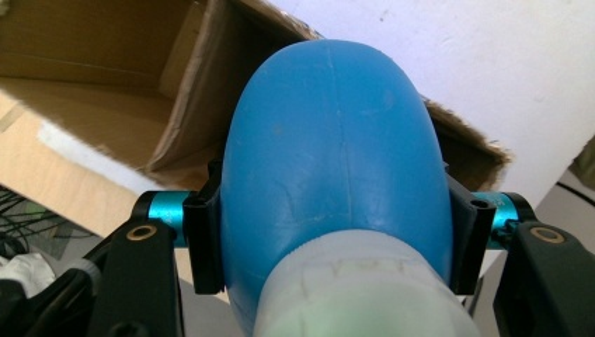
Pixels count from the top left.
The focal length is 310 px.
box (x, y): 105,91
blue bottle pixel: 337,169
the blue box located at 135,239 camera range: Not in view.
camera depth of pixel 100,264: 2.8 in.
